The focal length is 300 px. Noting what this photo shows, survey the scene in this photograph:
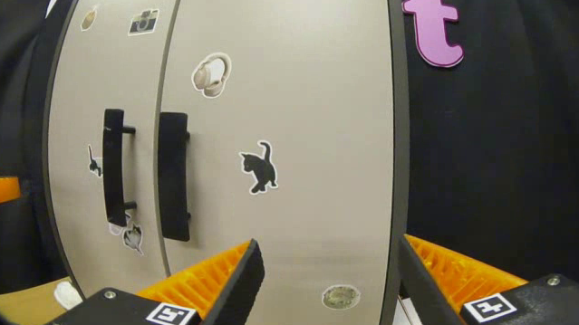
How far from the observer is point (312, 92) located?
29.2 cm

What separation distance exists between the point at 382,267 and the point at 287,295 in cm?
11.2

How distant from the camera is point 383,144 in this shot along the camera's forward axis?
0.289 metres

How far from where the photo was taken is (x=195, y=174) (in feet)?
1.006

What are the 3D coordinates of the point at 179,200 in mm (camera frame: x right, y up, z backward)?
(-115, -49, -290)

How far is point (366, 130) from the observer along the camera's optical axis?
11.39 inches

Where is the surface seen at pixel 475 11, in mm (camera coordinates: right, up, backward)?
(613, 540, -683)

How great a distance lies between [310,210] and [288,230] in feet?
0.111

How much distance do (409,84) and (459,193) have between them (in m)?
0.383

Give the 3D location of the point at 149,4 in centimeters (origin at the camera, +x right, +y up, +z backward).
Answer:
(-20.3, 22.9, -30.9)

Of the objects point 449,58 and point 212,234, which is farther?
point 449,58

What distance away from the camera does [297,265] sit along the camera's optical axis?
0.301m

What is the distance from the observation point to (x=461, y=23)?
691 mm

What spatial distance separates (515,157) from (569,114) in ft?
0.845

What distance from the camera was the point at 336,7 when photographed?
0.943ft

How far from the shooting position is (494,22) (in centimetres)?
67.2

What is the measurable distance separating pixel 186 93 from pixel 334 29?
0.188 metres

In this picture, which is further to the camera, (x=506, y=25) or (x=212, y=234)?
(x=506, y=25)

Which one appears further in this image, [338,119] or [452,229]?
[452,229]

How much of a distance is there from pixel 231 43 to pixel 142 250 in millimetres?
303

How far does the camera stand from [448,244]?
2.365 ft
